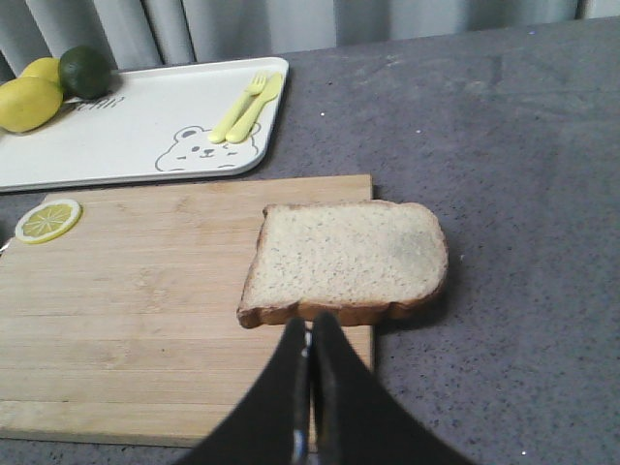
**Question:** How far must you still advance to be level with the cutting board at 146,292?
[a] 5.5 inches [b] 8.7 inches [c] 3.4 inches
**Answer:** [b] 8.7 inches

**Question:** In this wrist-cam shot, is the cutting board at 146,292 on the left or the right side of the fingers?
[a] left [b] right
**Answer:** [a] left

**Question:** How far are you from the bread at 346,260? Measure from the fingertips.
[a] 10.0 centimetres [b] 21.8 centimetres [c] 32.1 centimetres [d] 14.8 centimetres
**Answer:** [b] 21.8 centimetres

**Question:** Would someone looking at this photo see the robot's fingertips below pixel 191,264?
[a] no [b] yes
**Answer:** [b] yes

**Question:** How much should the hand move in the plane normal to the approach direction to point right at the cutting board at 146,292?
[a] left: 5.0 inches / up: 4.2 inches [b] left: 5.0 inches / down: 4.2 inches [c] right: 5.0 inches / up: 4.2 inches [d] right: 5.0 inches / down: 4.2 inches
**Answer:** [b] left: 5.0 inches / down: 4.2 inches

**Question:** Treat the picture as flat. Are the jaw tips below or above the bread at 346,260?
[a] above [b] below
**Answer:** [b] below

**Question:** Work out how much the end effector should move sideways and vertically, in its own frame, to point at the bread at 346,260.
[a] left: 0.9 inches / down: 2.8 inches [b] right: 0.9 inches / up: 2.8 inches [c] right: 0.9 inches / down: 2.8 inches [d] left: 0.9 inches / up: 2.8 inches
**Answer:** [c] right: 0.9 inches / down: 2.8 inches

